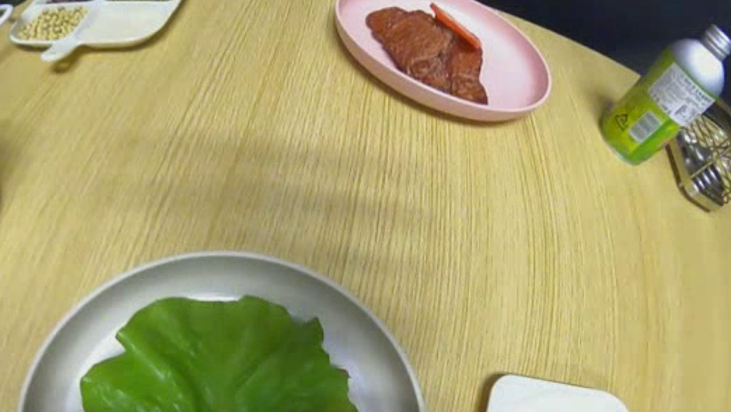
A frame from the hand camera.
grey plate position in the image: [45, 407]
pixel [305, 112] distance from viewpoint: 13.3 inches
